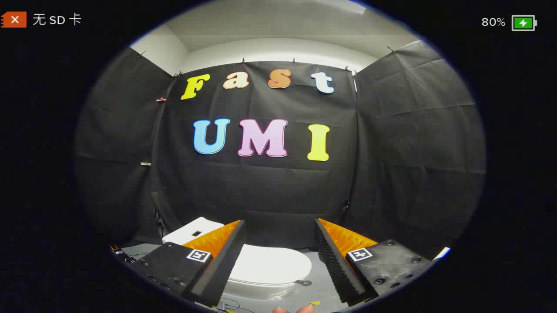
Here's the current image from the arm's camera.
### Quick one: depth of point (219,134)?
40.4 inches

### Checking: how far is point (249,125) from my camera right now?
40.8 inches

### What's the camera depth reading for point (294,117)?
41.0 inches

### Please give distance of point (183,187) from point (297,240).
46.2 inches

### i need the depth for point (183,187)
39.8 inches

